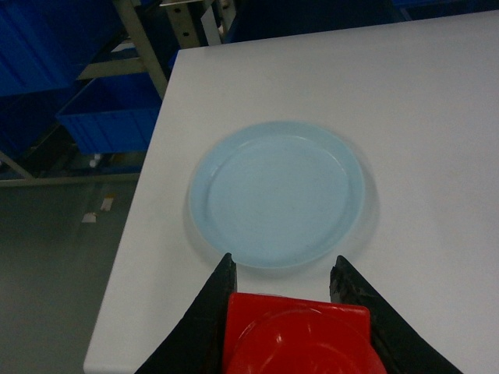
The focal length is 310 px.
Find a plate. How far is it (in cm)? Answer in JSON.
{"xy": [277, 191], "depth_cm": 33.9}
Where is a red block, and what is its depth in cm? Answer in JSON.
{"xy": [301, 336], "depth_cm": 6.2}
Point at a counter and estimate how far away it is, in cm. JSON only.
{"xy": [437, 102], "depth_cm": 38.2}
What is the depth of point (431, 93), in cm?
39.2
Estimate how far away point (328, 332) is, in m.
0.060
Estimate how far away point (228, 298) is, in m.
0.074
